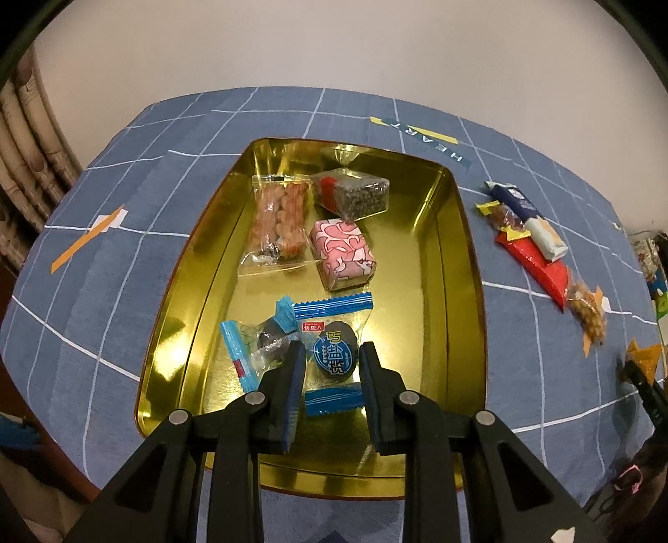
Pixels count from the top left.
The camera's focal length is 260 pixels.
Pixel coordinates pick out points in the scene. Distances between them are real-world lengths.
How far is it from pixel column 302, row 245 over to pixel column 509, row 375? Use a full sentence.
From pixel column 302, row 245 to pixel column 509, row 375 it is 19.0 cm.
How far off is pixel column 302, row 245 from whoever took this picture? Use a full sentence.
Pixel column 302, row 245 sits 17.6 cm from the camera.
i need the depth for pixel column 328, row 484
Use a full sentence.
The depth of pixel column 328, row 484 is 11.7 cm.
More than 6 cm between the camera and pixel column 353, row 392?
Yes.
